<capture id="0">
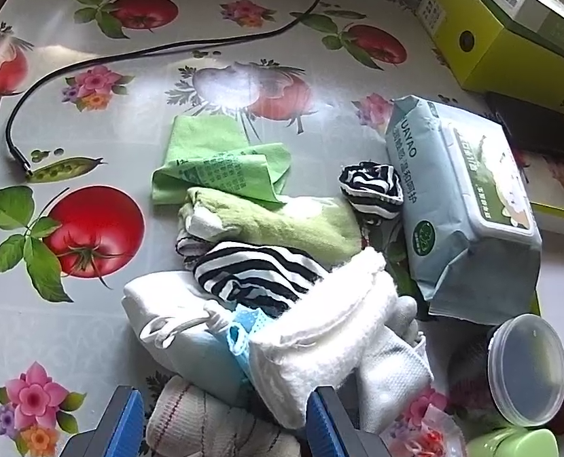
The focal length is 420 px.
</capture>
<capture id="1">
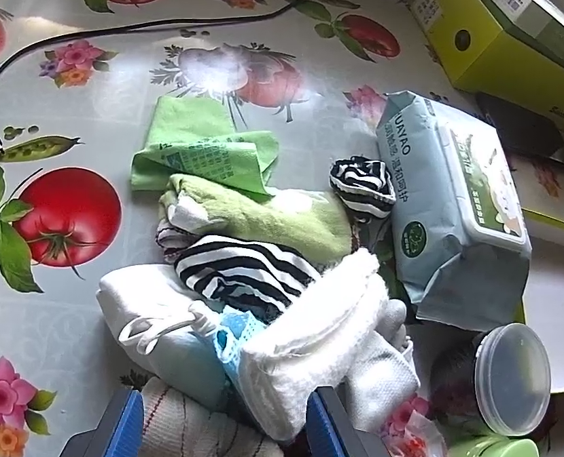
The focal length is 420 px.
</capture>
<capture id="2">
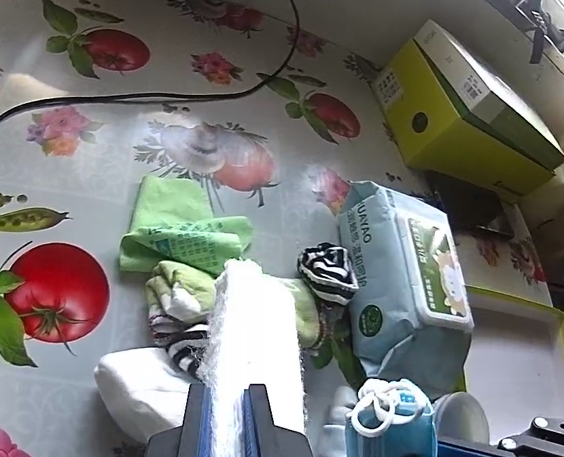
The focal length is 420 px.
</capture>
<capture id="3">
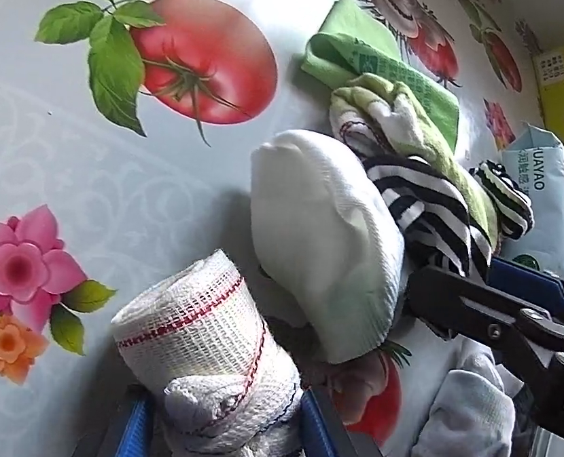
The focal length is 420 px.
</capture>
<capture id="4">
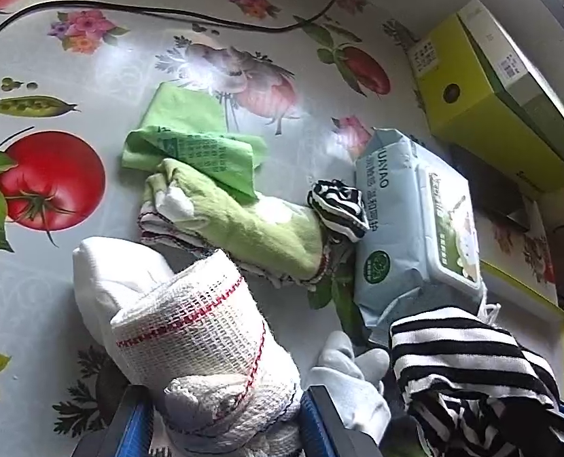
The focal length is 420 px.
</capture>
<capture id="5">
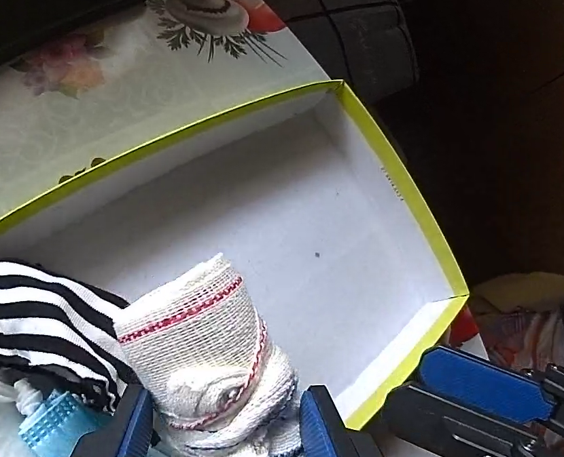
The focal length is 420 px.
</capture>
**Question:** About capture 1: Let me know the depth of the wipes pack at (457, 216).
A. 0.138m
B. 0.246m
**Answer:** B. 0.246m

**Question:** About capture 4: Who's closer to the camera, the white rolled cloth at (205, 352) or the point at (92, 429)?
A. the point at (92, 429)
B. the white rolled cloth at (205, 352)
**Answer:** B. the white rolled cloth at (205, 352)

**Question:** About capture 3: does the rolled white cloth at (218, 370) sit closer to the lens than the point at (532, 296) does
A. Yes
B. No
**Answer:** A. Yes

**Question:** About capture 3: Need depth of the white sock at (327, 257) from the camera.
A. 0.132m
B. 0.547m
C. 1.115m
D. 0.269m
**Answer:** A. 0.132m

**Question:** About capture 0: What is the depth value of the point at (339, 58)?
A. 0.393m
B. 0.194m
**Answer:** A. 0.393m

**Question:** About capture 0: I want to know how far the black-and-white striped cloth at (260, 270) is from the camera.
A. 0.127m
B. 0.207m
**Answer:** B. 0.207m

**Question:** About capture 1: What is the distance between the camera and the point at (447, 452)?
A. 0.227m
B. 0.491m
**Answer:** A. 0.227m

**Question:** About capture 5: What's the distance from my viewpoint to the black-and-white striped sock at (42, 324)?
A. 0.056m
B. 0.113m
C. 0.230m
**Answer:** B. 0.113m

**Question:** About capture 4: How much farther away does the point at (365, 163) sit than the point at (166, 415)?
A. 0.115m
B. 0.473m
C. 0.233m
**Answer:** C. 0.233m

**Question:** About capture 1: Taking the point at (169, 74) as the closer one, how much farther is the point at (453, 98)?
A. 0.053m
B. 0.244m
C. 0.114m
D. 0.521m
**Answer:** C. 0.114m

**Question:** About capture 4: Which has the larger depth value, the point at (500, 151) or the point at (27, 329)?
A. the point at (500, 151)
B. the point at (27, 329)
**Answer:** A. the point at (500, 151)

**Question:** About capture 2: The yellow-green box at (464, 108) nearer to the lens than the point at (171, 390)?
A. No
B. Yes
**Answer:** A. No

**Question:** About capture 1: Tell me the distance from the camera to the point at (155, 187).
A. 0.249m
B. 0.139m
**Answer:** A. 0.249m

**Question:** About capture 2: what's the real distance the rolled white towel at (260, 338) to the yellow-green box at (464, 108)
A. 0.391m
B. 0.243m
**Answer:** A. 0.391m

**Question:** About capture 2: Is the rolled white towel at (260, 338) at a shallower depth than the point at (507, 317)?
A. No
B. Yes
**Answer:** B. Yes

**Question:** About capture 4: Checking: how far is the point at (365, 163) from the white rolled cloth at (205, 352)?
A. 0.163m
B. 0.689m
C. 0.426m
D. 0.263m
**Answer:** D. 0.263m

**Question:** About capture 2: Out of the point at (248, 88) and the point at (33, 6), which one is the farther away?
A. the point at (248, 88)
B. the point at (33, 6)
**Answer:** A. the point at (248, 88)

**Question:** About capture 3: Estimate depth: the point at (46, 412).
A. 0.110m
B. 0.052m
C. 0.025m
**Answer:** A. 0.110m

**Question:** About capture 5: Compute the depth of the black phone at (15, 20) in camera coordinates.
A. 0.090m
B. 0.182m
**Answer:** B. 0.182m

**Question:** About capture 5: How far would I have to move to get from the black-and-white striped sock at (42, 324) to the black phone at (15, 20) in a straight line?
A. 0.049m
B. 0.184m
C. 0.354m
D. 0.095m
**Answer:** B. 0.184m

